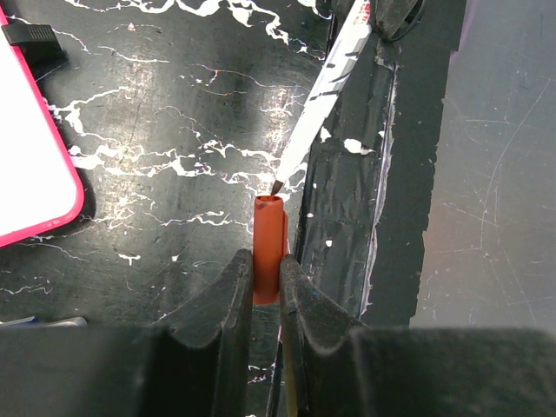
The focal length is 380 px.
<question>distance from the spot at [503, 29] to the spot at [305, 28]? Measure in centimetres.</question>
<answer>21.4 centimetres</answer>
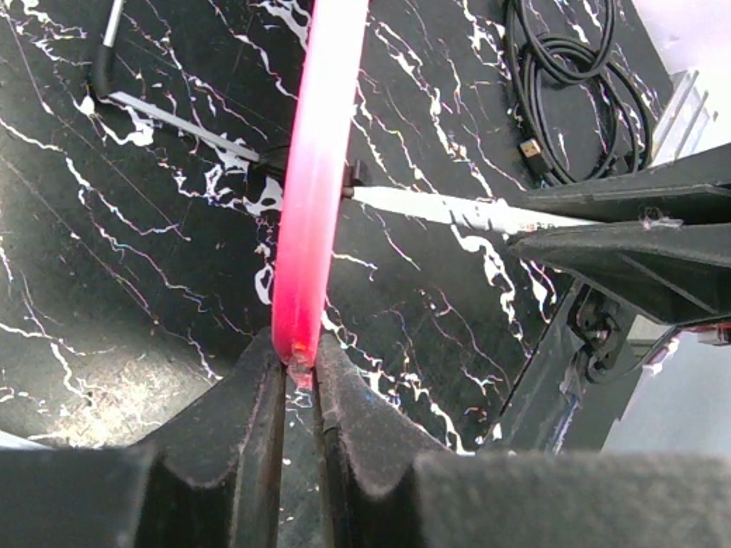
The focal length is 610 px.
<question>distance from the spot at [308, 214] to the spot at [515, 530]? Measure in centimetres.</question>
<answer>7.7 centimetres</answer>
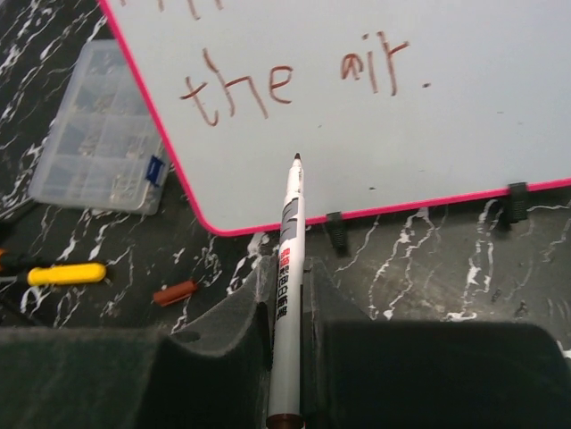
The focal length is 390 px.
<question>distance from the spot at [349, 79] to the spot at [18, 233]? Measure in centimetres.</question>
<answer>41.9 centimetres</answer>
